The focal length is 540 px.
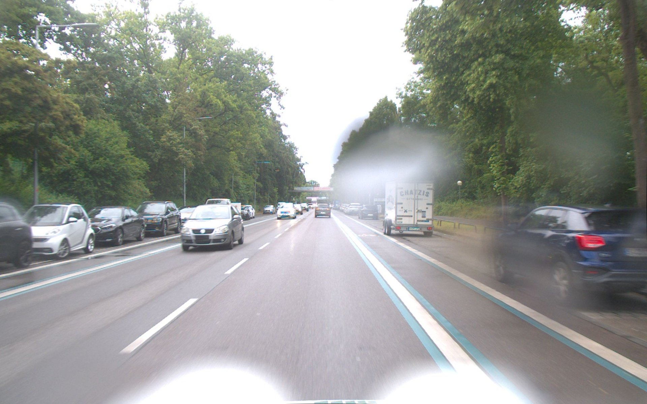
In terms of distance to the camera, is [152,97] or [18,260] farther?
[152,97]

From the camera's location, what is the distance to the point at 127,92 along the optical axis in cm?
3734

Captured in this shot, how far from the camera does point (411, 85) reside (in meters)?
45.0

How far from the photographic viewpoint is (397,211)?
25.5m

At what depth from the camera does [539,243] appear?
9397 millimetres

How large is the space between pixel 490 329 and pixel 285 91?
48.4 metres

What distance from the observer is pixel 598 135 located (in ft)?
78.4

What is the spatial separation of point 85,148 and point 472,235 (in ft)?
64.3

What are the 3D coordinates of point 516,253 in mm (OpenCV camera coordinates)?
(3552, 981, 10287)

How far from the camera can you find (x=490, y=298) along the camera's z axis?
29.0 ft

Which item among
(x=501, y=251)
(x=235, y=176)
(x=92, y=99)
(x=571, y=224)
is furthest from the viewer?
(x=235, y=176)

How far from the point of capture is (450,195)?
64.3 metres

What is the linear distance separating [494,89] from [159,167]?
2747 cm

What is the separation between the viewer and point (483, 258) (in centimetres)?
1570

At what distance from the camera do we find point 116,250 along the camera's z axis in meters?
18.3

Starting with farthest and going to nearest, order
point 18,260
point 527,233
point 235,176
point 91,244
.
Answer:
point 235,176
point 91,244
point 18,260
point 527,233

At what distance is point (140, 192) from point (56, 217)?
730 inches

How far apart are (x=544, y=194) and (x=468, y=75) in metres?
11.0

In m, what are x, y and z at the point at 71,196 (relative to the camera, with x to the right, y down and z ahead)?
(-12.84, -0.13, 27.15)

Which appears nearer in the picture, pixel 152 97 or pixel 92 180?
pixel 92 180

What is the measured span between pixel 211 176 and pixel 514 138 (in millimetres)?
30793

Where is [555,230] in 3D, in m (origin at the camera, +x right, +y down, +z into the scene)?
(3.66, 0.49, 8.79)

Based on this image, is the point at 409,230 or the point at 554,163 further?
the point at 554,163
